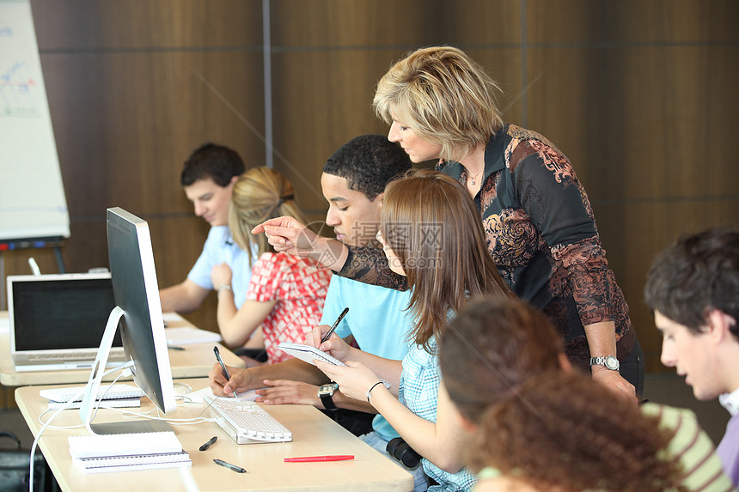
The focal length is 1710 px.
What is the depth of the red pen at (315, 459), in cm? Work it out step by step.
Edges: (283, 460), (354, 457)
True span across the line of sight ≈ 14.8 cm
Span in pixels = sqrt((354 - 283)^2 + (460 - 457)^2) = 71 px
Depth = focal length * true span / span in pixels = 1710 * 14.8 / 71 = 356.5 cm
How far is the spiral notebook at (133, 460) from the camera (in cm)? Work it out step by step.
Edges: (78, 466), (190, 458)
True span across the line of sight ≈ 22.9 cm
Span in pixels = sqrt((190 - 78)^2 + (466 - 458)^2) = 112 px
Depth = focal length * true span / span in pixels = 1710 * 22.9 / 112 = 349.6 cm
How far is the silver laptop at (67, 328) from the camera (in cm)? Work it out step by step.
Edges: (7, 304), (115, 304)
True span across the line of sight ≈ 28.6 cm
Span in pixels = 115 - 7 = 108 px
Depth = focal length * true span / span in pixels = 1710 * 28.6 / 108 = 452.8 cm
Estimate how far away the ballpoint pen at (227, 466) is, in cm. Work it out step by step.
Edges: (213, 459), (246, 472)
True span across the line of sight ≈ 7.2 cm
Span in pixels = sqrt((246 - 213)^2 + (472 - 459)^2) = 35 px
Depth = focal length * true span / span in pixels = 1710 * 7.2 / 35 = 351.8 cm
